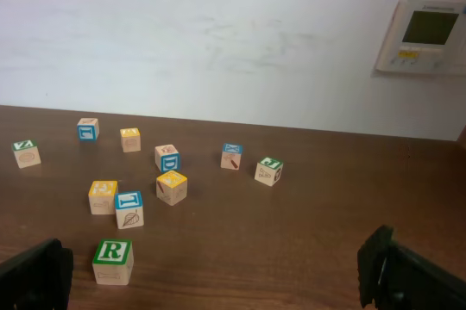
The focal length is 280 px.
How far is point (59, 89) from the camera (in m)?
0.60
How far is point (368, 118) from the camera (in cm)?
61.4
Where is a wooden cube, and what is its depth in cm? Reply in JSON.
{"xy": [113, 259], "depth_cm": 25.7}
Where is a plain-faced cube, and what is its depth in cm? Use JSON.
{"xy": [270, 166], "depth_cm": 41.6}
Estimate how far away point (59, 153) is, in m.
0.47
